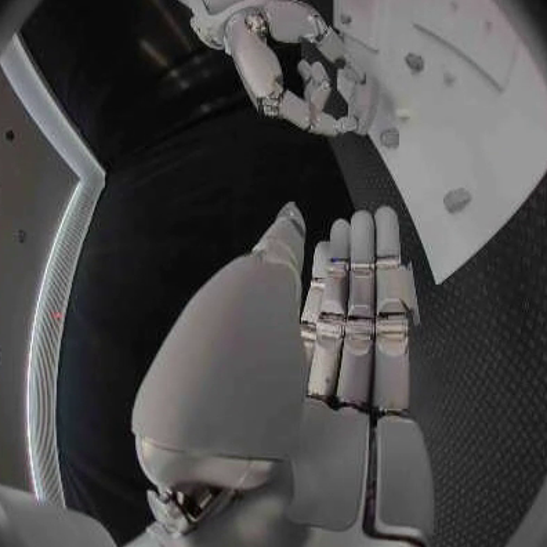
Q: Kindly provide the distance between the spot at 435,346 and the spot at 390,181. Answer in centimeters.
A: 21 cm.
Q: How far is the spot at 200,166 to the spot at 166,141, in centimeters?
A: 58 cm.
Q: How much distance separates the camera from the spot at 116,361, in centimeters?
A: 68 cm.
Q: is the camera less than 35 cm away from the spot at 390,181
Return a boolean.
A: True
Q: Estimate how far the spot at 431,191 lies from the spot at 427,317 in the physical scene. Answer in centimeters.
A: 13 cm.
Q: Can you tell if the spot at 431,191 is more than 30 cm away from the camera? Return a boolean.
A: False
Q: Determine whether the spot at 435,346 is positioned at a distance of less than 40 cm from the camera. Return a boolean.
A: True
